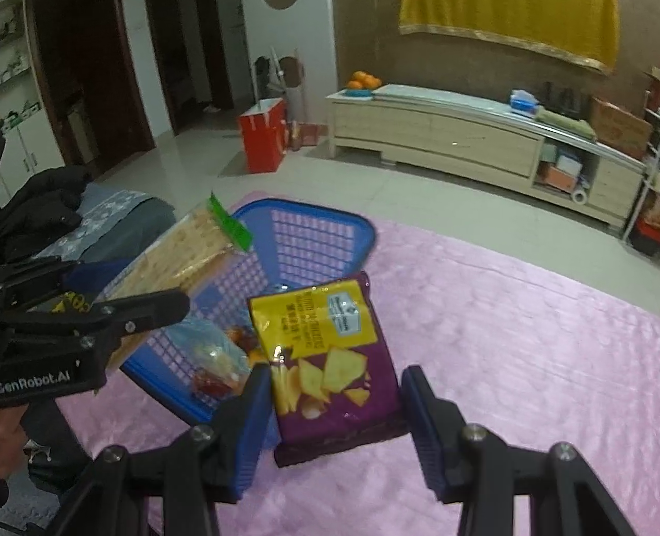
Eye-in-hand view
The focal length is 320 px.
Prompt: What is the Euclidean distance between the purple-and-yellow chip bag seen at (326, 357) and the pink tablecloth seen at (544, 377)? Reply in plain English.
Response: Roughly 12.8 in in a straight line.

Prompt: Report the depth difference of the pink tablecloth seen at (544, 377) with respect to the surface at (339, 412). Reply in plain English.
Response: 7.8 in.

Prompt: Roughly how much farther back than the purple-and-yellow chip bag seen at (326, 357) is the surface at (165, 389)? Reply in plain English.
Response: 3.5 in behind.

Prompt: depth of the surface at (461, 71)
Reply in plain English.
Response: Close to 52.7 in.

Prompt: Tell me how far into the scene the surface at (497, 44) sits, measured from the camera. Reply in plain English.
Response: Around 44.6 in.

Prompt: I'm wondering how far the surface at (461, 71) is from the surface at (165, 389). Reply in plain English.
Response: 70.7 in or so.

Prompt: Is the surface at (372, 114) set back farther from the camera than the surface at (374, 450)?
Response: Yes

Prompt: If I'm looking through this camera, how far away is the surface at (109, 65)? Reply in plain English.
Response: Close to 70.6 in.

